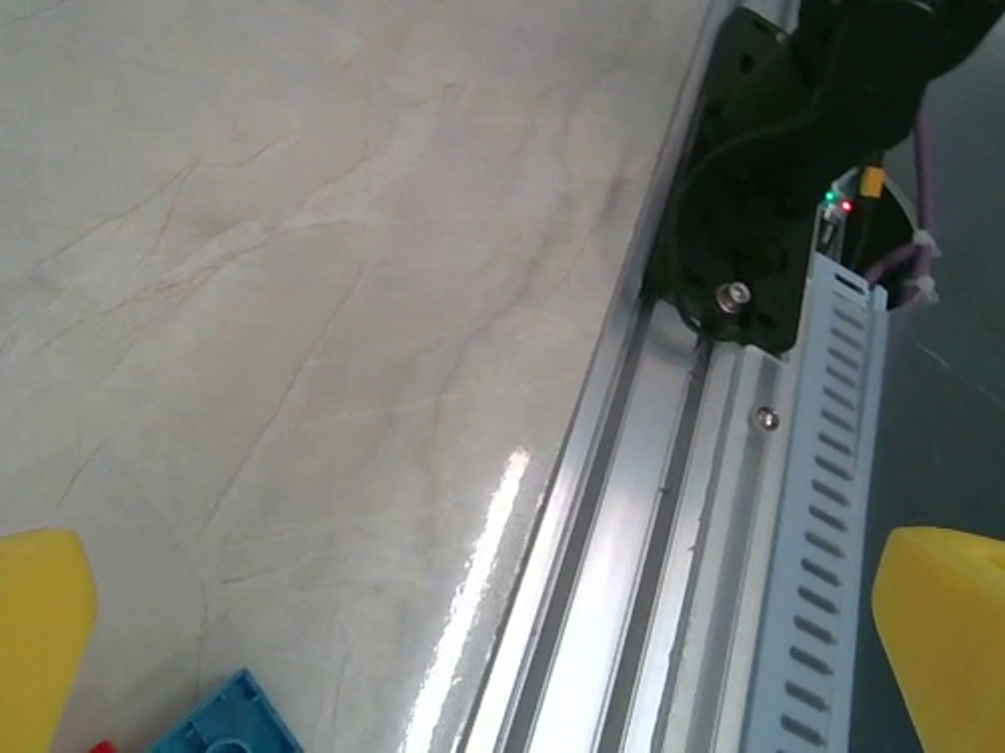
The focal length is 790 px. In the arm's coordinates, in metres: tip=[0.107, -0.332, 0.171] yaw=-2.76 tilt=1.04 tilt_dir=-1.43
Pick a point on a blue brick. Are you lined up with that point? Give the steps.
Blue brick: at (229, 717)
Spot straight below the gripper: (280, 669)
Error right in the picture ≈ -0.013 m
Error up in the picture ≈ -0.012 m
Picture right, in the arm's axes = (cos(yaw), sin(yaw)) = (cos(-2.76), sin(-2.76)) = (-0.928, -0.372)
Picture up, in the arm's axes = (-sin(yaw), cos(yaw)) = (0.372, -0.928)
Move = error right * picture right + error up * picture up = -0.013 * (-0.928, -0.372) + (-0.012) * (0.372, -0.928) = (0.008, 0.016) m
Target = tip + move = (0.107, -0.332) + (0.008, 0.016) = (0.115, -0.316) m
Length of the move = sqrt(0.008^2 + 0.016^2) = 0.018 m
Lined up (within 0.02 m)? 0.018 < 0.02, so yes
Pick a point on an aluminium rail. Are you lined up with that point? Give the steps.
Aluminium rail: at (649, 513)
Spot straight below the gripper: (280, 669)
Error right in the picture ≈ 0.125 m
Error up in the picture ≈ 0.052 m
Picture right, in the arm's axes = (cos(yaw), sin(yaw)) = (cos(-2.76), sin(-2.76)) = (-0.928, -0.372)
Picture up, in the arm's axes = (-sin(yaw), cos(yaw)) = (0.372, -0.928)
Move = error right * picture right + error up * picture up = 0.125 * (-0.928, -0.372) + 0.052 * (0.372, -0.928) = (-0.097, -0.095) m
Target = tip + move = (0.107, -0.332) + (-0.097, -0.095) = (0.010, -0.427) m
Length of the move = sqrt((-0.097)^2 + (-0.095)^2) = 0.136 m
Lined up (within 0.02 m)? 0.136 >= 0.02, so no
